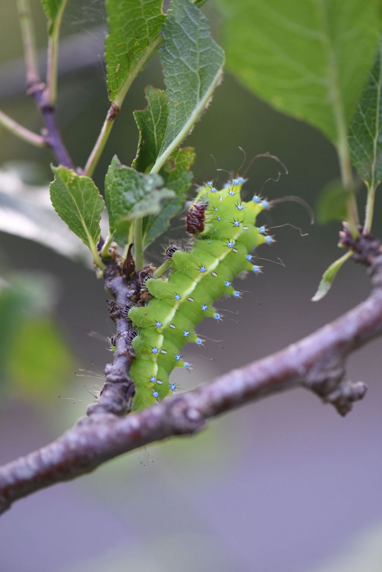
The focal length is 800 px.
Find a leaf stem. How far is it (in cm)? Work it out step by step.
Position in the image: (101, 141)
Edges: (87, 175), (115, 104)
Apparent size = sqrt((115 - 87)^2 + (175 - 104)^2) = 76 px
Actual size ≈ 1.8 cm
Depth = focal length * actual size / apparent size = 800 * 1.8 / 76 = 18.9 cm
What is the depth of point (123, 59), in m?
0.17
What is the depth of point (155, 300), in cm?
20.6
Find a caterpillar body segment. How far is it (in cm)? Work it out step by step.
Position in the image: (194, 286)
Edges: (134, 408), (242, 179)
Apparent size = sqrt((242 - 134)^2 + (408 - 179)^2) = 253 px
Actual size ≈ 6.8 cm
Depth = focal length * actual size / apparent size = 800 * 6.8 / 253 = 21.5 cm
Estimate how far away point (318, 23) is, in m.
0.14
